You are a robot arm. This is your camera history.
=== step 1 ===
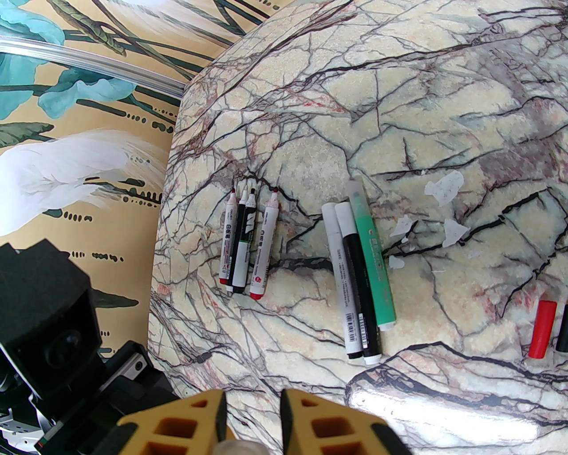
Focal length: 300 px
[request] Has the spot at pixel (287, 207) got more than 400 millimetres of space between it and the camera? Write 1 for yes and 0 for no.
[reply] 0
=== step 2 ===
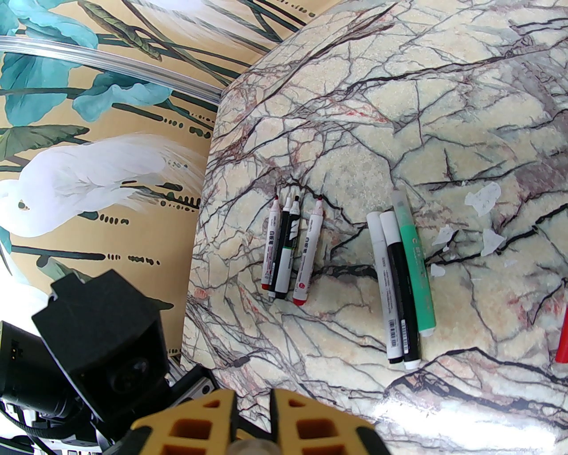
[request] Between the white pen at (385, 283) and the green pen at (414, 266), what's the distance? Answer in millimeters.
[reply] About 32 millimetres
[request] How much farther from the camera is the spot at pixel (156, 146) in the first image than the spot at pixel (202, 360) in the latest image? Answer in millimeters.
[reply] 193 millimetres
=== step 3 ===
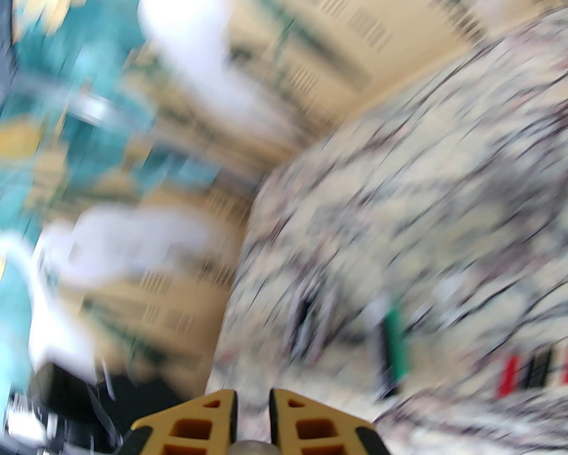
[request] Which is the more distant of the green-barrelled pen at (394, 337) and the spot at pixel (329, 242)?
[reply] The spot at pixel (329, 242)
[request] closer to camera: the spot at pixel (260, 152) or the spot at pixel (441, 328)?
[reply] The spot at pixel (441, 328)
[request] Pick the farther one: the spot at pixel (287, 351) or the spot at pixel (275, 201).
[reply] The spot at pixel (275, 201)
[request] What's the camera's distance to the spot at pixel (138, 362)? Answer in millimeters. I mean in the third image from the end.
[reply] About 149 millimetres
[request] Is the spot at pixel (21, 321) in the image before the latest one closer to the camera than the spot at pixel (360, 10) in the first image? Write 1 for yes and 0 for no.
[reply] 0
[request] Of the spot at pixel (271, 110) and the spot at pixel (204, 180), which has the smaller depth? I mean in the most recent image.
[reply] The spot at pixel (271, 110)
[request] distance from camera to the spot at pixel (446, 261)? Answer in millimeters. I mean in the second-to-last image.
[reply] About 209 millimetres
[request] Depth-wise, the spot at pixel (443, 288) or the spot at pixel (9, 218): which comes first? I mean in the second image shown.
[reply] The spot at pixel (443, 288)
